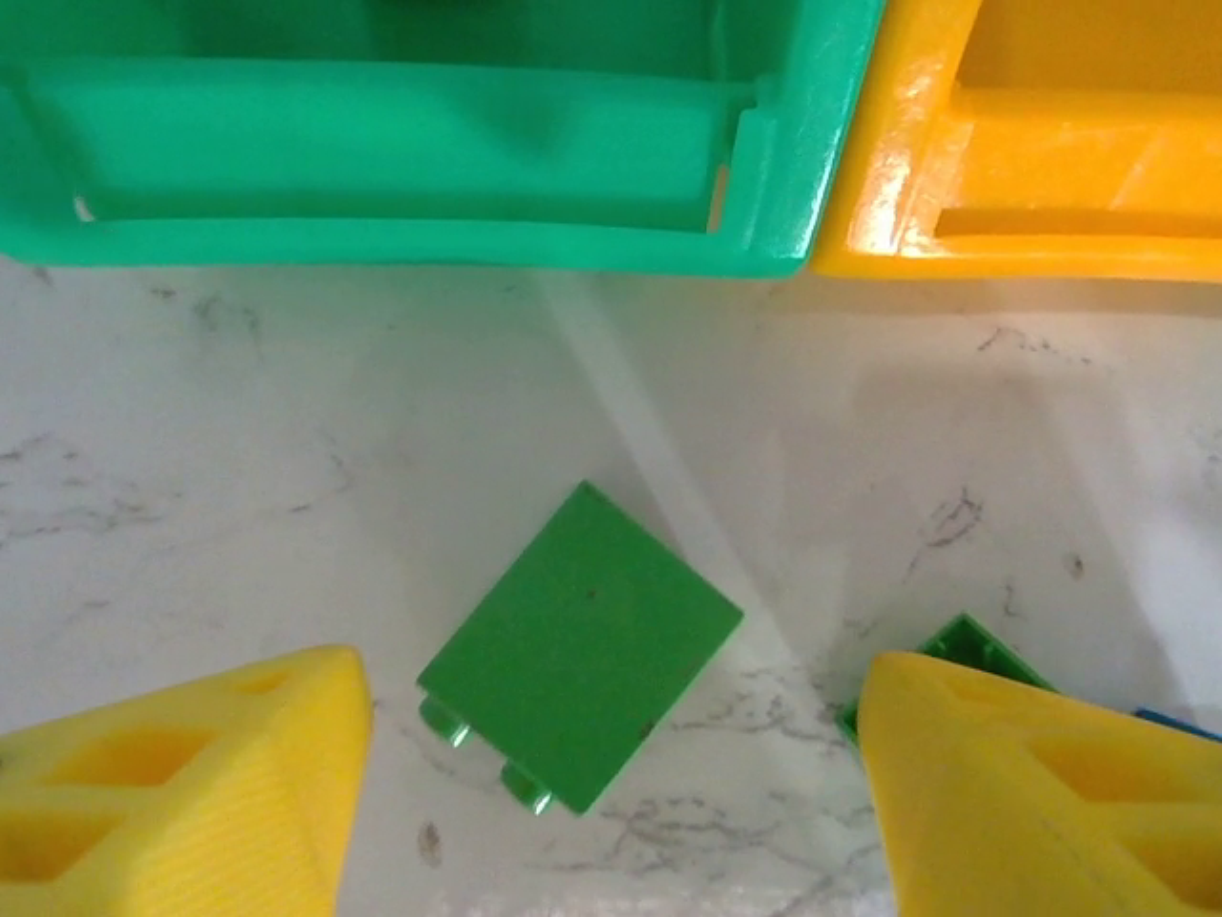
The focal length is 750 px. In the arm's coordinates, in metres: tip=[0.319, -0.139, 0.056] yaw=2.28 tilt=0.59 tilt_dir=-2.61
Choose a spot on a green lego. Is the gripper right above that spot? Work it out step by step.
Green lego: at (587, 640)
Where the gripper would land: (605, 665)
Offset right in the picture: about -0.003 m
Offset up in the picture: about 0.004 m
Picture right, in the arm's axes = (cos(yaw), sin(yaw)) = (cos(2.28), sin(2.28)) = (-0.651, 0.759)
Picture up, in the arm's axes = (-sin(yaw), cos(yaw)) = (-0.759, -0.651)
Move = offset right * picture right + offset up * picture up = -0.003 * (-0.651, 0.759) + 0.004 * (-0.759, -0.651) = (-0.001, -0.005) m
Goal = tip + move = (0.319, -0.139) + (-0.001, -0.005) = (0.318, -0.144) m
Length of the move = sqrt((-0.001)^2 + (-0.005)^2) = 0.005 m
Lined up (within 0.02 m)? 0.005 < 0.02, so yes
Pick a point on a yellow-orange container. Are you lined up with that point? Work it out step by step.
Yellow-orange container: at (1033, 134)
Where the gripper would land: (605, 665)
Offset right in the picture: about 0.058 m
Offset up in the picture: about 0.075 m
Picture right, in the arm's axes = (cos(yaw), sin(yaw)) = (cos(2.28), sin(2.28)) = (-0.651, 0.759)
Picture up, in the arm's axes = (-sin(yaw), cos(yaw)) = (-0.759, -0.651)
Move = offset right * picture right + offset up * picture up = 0.058 * (-0.651, 0.759) + 0.075 * (-0.759, -0.651) = (-0.095, -0.005) m
Goal = tip + move = (0.319, -0.139) + (-0.095, -0.005) = (0.224, -0.144) m
Length of the move = sqrt((-0.095)^2 + (-0.005)^2) = 0.095 m
Lined up (within 0.02 m)? 0.095 >= 0.02, so no
